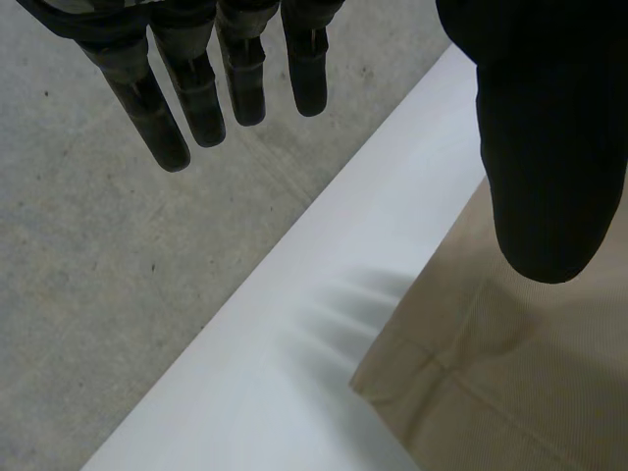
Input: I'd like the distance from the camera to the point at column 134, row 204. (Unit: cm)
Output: I'd estimate 47 centimetres.
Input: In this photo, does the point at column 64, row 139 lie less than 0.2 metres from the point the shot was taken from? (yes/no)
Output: No.
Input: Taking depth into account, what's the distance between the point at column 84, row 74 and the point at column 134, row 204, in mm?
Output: Around 158 millimetres, point to point.
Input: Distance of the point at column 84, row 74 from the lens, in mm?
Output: The point at column 84, row 74 sits about 441 millimetres away.
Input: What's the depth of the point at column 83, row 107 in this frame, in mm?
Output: I'd say 442 millimetres.
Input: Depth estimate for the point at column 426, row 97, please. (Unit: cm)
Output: About 54 centimetres.
